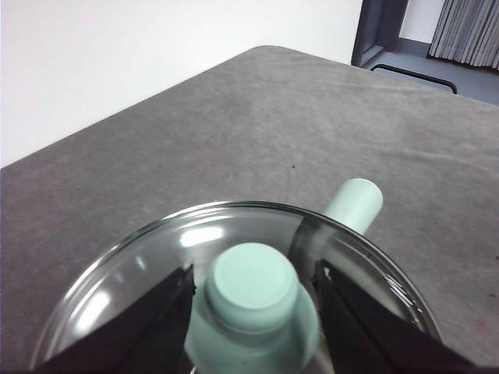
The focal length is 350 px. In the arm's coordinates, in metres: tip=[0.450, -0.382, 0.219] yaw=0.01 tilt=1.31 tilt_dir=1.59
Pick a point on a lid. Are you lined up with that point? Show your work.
Lid: at (192, 235)
Spot straight below the gripper: (258, 272)
Error right in the picture ≈ -0.035 m
Error up in the picture ≈ 0.056 m
Picture right, in the arm's axes = (cos(yaw), sin(yaw)) = (cos(0.01), sin(0.01)) = (1.000, 0.010)
Picture up, in the arm's axes = (-sin(yaw), cos(yaw)) = (-0.010, 1.000)
Move = error right × picture right + error up × picture up = -0.035 × (1.000, 0.010) + 0.056 × (-0.010, 1.000) = (-0.036, 0.056) m
Target = tip + move = (0.450, -0.382) + (-0.036, 0.056) = (0.414, -0.326) m
Length of the move = √((-0.036)² + 0.056²) = 0.067 m
Lined up (within 0.02 m)? 0.067 ≥ 0.02, so no
